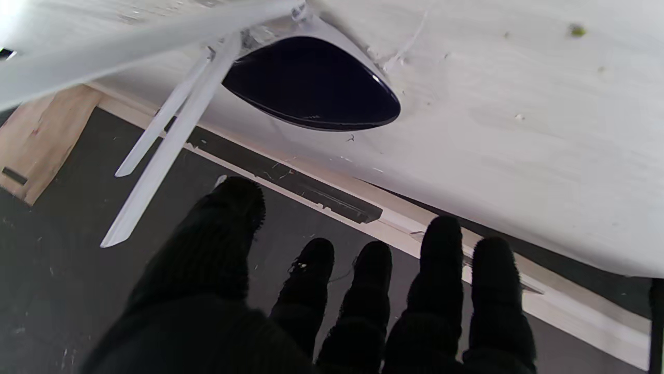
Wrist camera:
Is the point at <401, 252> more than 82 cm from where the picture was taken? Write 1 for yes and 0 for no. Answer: 0
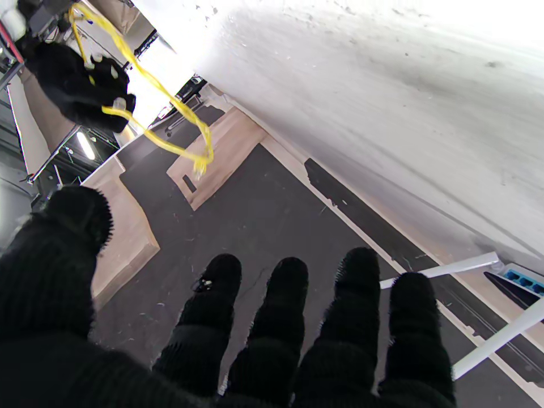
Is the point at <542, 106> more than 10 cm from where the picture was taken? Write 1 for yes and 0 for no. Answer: 1
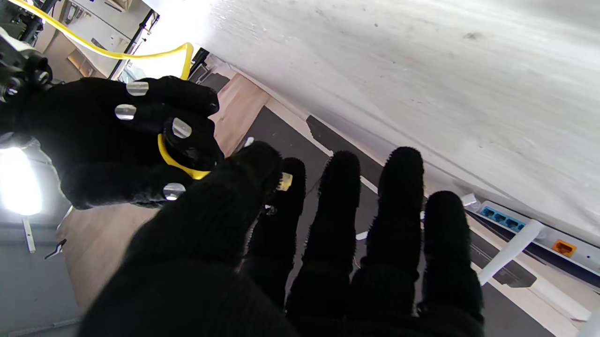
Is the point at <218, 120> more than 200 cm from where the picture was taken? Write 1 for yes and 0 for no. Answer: 0
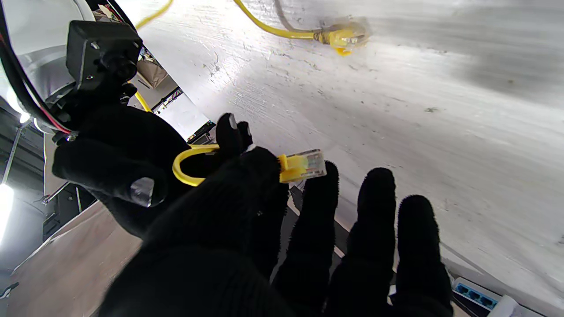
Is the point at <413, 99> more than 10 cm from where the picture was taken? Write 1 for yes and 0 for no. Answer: 1
